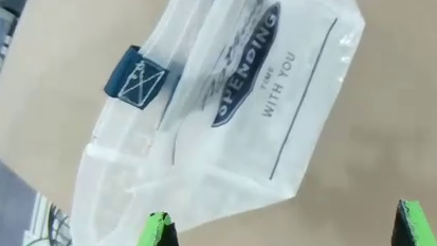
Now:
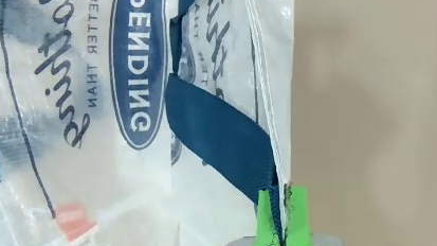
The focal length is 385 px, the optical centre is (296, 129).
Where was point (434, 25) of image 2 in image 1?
[414, 90]
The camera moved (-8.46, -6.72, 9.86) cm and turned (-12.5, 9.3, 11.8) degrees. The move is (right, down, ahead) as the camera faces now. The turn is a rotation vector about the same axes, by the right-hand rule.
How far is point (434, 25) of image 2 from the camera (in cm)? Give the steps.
Match in image 1: (414, 90)
Lens distortion: too large to triangulate
Estimated depth ≈ 34.7 cm
